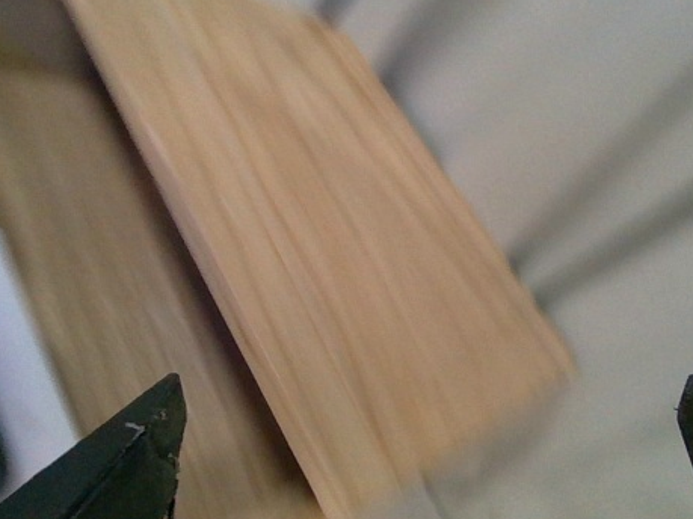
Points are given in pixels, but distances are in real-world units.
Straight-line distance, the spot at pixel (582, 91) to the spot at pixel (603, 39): 1.3 in.
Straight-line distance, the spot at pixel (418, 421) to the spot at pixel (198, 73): 8.3 in.
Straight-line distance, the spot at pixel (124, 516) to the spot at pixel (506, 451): 18.7 in.
